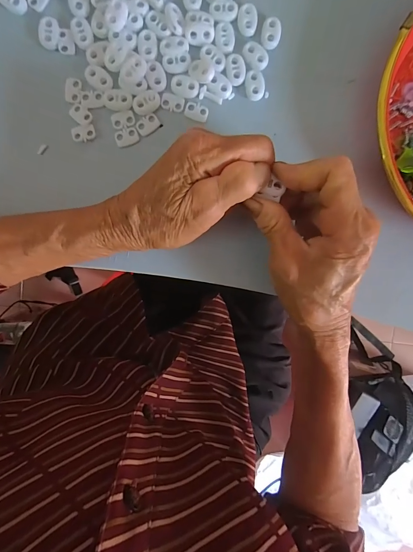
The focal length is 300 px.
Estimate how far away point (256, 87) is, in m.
0.237
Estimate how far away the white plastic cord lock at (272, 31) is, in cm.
23.4
